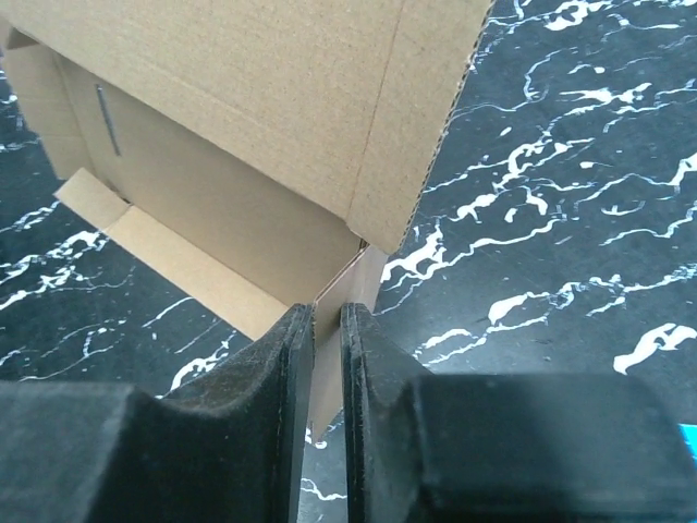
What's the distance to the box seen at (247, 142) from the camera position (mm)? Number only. 153
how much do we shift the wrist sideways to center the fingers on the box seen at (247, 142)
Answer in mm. 27 to the left
